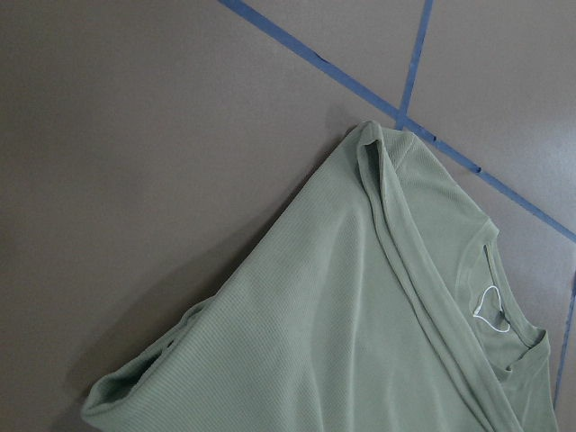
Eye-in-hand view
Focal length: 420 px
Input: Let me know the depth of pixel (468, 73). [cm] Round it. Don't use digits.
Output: forty-two centimetres
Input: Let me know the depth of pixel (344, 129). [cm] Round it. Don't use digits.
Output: thirty-three centimetres
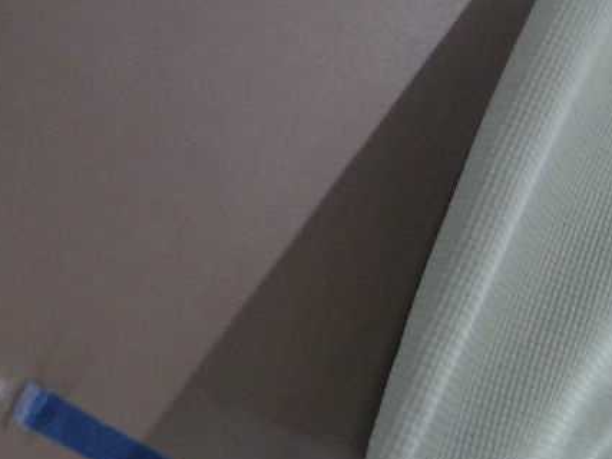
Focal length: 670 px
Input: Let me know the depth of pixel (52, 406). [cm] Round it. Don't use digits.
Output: seventeen centimetres
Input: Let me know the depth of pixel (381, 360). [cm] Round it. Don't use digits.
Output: twenty-one centimetres
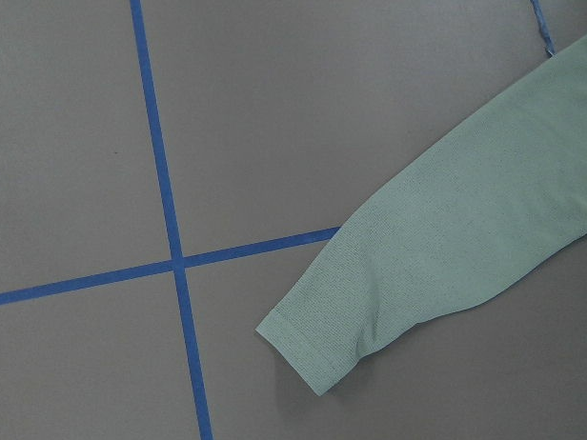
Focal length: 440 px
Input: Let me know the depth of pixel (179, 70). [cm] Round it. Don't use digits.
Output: forty-three centimetres
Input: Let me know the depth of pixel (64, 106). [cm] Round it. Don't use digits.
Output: forty-two centimetres
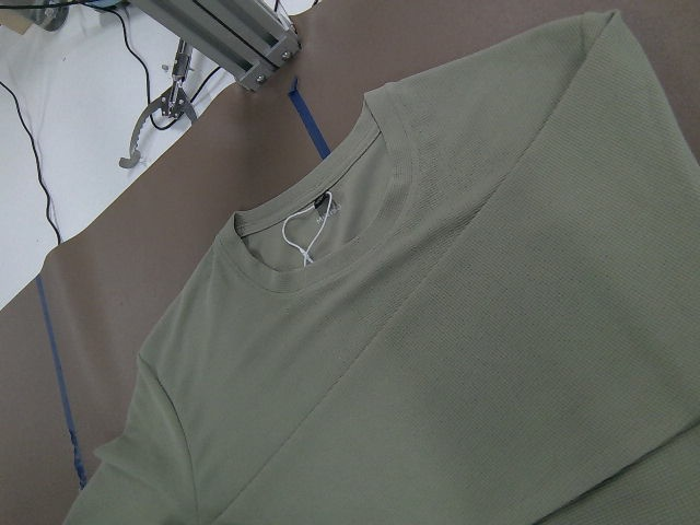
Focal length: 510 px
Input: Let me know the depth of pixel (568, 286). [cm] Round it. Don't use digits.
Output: thirty-two centimetres
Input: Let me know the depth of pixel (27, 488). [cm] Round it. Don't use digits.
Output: fifty-six centimetres
